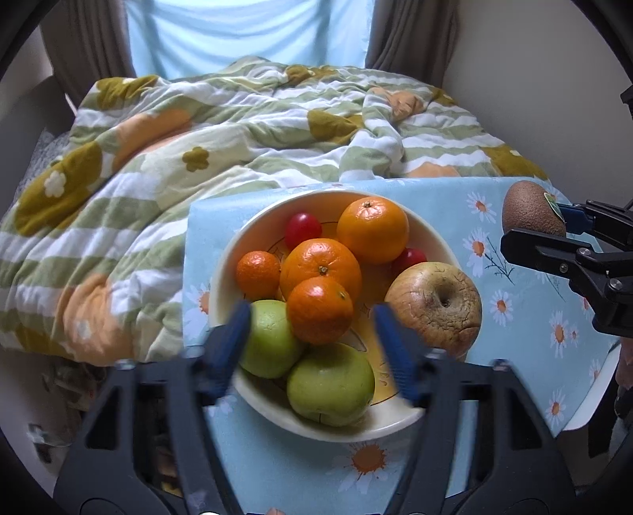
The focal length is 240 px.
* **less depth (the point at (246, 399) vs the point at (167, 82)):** the point at (246, 399)
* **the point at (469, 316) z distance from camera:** 12.3 cm
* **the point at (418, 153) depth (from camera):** 62.5 cm
